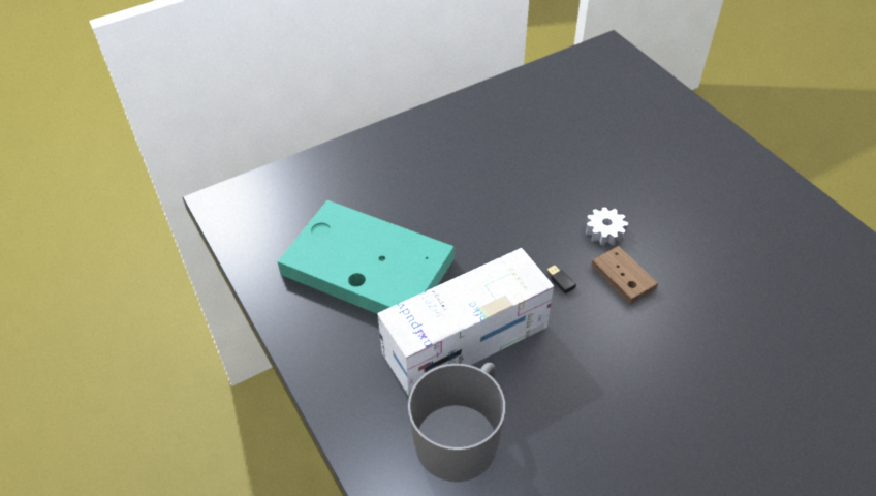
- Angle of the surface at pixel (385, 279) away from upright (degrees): 90
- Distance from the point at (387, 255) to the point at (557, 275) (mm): 218
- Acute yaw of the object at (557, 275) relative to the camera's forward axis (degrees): 32
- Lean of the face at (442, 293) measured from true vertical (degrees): 90
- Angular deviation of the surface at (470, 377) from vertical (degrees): 2
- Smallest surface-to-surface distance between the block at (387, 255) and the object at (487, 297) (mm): 17
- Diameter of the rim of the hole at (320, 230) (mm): 26
